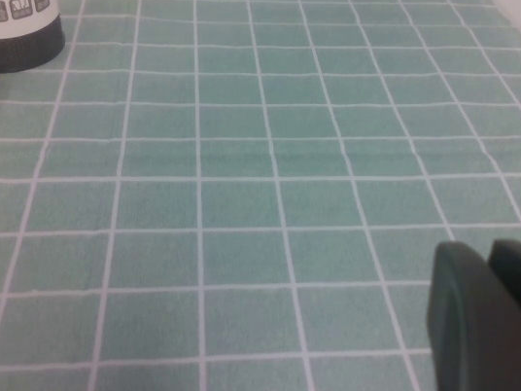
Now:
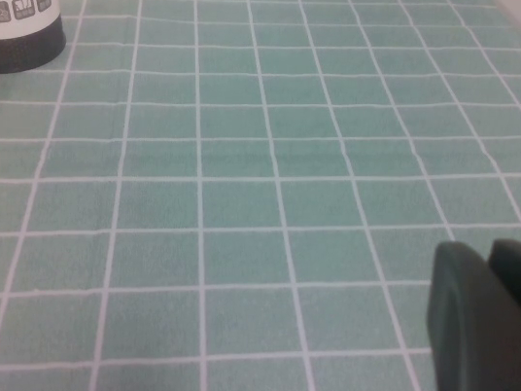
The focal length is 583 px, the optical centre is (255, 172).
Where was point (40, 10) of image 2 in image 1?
[38, 10]
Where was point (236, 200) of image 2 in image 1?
[236, 200]
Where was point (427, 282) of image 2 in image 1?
[426, 282]
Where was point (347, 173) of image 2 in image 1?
[347, 173]
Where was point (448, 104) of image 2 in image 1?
[448, 104]
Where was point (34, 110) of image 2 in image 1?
[33, 110]
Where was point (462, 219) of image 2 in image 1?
[462, 219]
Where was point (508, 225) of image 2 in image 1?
[508, 224]
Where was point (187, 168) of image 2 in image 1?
[186, 168]
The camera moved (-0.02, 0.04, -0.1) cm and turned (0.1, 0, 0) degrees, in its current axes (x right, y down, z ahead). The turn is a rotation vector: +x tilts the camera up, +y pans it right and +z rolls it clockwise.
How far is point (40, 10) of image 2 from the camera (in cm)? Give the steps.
In image 1: (38, 10)
Lens distortion: small
With the camera's turn undone = (38, 10) rotated by (-0.1, 0, 0) degrees = (38, 11)
Disparity in x = 38 - 40 = -2 px, too small to triangulate
Estimated depth ≈ 40.8 cm
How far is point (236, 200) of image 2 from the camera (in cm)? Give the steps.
In image 1: (236, 200)
Lens distortion: small
With the camera's turn undone = (236, 200) rotated by (-0.1, 0, 0) degrees = (236, 201)
Disparity in y = 201 - 200 = 1 px, too small to triangulate
Estimated depth ≈ 35.2 cm
